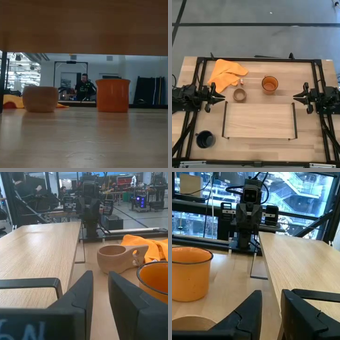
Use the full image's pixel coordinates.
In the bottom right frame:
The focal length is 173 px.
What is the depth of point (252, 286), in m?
0.503
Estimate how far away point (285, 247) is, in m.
0.378
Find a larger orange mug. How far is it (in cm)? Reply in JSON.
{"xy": [186, 274], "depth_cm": 35.0}
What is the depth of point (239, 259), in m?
0.692
